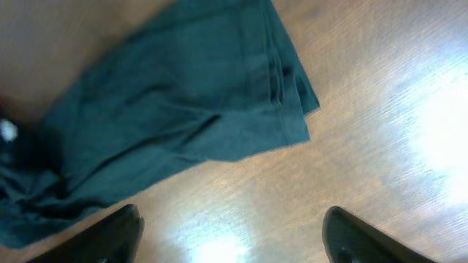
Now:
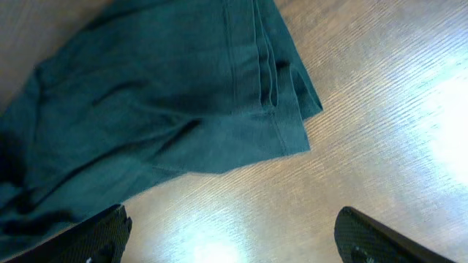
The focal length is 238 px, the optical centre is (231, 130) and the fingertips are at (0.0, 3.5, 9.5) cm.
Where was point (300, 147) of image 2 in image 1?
[302, 138]
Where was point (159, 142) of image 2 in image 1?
[183, 134]
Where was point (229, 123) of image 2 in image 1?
[243, 118]
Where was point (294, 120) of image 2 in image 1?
[297, 116]
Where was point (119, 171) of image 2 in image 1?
[147, 160]
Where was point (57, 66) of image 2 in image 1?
[98, 71]
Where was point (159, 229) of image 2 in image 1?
[179, 213]
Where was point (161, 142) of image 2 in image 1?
[186, 134]
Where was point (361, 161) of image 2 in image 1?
[352, 151]
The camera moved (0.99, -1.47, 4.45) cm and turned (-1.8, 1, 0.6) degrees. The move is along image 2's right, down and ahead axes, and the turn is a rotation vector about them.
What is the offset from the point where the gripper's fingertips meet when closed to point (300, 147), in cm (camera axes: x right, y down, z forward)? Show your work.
Same point in image 1: (302, 138)
Lens distortion: small
Without the rotation = (302, 138) rotated by (1.8, -1, -0.6) degrees = (298, 130)
Shift in y = 130 - 147 = -17 px
Pixels from centre = 130 - 130 = 0 px
Depth = (focal length * move down - pixels from centre * move ahead) / shift = (238 * (-1.47) - 0 * 4.45) / (-17) = (-349.86 - 0) / (-17) = -349.86 / (-17) = 20.6 cm
Right of the camera = (x - centre x) * depth / focal length = (300 - 231) * 20.6 / 238 = 6.0 cm
Down from the camera = (y - centre y) * depth / focal length = (147 - 130) * 20.6 / 238 = 1.5 cm
From the fingertips = (right, down, depth) - fingertips = (6.0, 1.5, 20.6) - (0.0, 3.5, 9.5) = (6.0, -2.0, 11.1) cm
Is that point where the fingertips would close? no
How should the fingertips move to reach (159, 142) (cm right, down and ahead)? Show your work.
Same point in image 1: (183, 134)
Lens distortion: small
Without the rotation = (183, 134) rotated by (1.8, -1, -0.6) degrees = (179, 127)
Shift in x = 179 - 159 = 20 px
Pixels from centre = 179 - 231 = -52 px
Depth = (focal length * move right - pixels from centre * move ahead) / shift = (238 * 0.99 - (-52) * 4.45) / 20 = (235.62 - (-231.4)) / 20 = 467.02 / 20 = 23.4 cm
Right of the camera = (x - centre x) * depth / focal length = (159 - 231) * 23.4 / 238 = -7.1 cm
Down from the camera = (y - centre y) * depth / focal length = (142 - 130) * 23.4 / 238 = 1.2 cm
From the fingertips = (right, down, depth) - fingertips = (-7.1, 1.2, 23.4) - (0.0, 3.5, 9.5) = (-7.1, -2.3, 13.9) cm
Is that point where the fingertips would close? no
